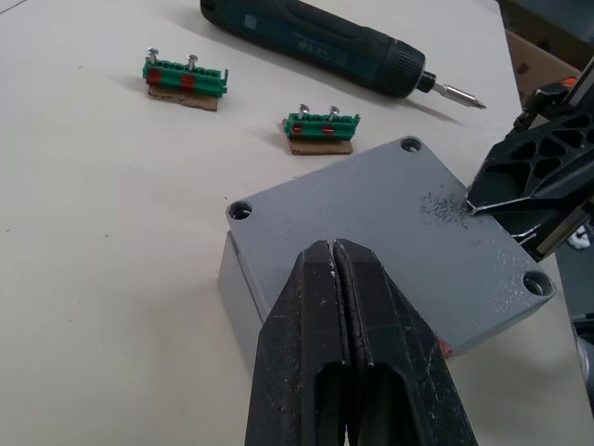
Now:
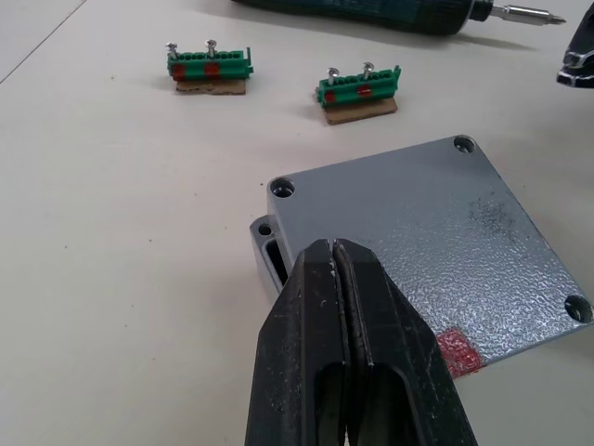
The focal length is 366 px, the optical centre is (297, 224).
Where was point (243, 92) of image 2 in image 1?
[214, 109]
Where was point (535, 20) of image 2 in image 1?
[465, 102]
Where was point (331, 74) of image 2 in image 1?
[302, 110]
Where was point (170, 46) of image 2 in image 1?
[151, 51]
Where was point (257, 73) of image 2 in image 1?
[229, 95]
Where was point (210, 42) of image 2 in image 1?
[191, 56]
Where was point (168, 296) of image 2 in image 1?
[120, 296]
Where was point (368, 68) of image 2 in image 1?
[333, 111]
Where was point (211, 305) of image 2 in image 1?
[165, 309]
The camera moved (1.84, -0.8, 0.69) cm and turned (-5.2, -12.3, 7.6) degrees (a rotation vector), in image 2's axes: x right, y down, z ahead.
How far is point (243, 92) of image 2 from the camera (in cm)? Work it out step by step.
Match in image 1: (214, 109)
Lens distortion: small
Corrected for the turn = (214, 109) rotated by (5.2, 12.3, -7.6) degrees = (276, 82)
Disparity in x = 276 - 243 = 33 px
Pixels from centre = 276 - 297 = -21 px
Depth = (focal length * move right - pixels from centre * move ahead) / disparity = (366 * 1.84 - (-21) * 0.69) / 33 = (673.44 - (-14.49)) / 33 = 687.93 / 33 = 20.8 cm
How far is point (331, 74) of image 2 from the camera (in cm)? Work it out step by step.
Match in image 1: (302, 110)
Lens distortion: small
Corrected for the turn = (302, 110) rotated by (5.2, 12.3, -7.6) degrees = (365, 64)
Disparity in x = 365 - 331 = 34 px
Pixels from centre = 365 - 297 = 68 px
Depth = (focal length * move right - pixels from centre * move ahead) / disparity = (366 * 1.84 - 68 * 0.69) / 34 = (673.44 - 46.92) / 34 = 626.52 / 34 = 18.4 cm
